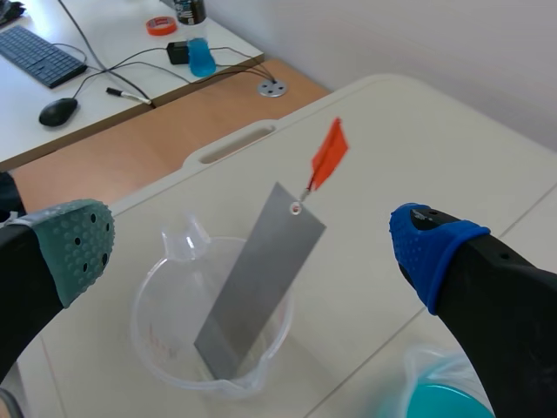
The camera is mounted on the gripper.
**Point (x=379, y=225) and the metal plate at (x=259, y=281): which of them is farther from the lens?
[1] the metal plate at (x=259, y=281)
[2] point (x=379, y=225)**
[2]

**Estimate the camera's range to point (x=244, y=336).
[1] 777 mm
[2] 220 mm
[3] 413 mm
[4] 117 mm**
[2]

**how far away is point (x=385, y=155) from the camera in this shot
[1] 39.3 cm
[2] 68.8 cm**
[1]

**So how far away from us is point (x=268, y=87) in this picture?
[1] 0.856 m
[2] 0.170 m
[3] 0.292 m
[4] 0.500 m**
[1]

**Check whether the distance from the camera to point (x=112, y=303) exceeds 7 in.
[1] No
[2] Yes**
[2]

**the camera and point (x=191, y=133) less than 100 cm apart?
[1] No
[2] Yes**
[2]

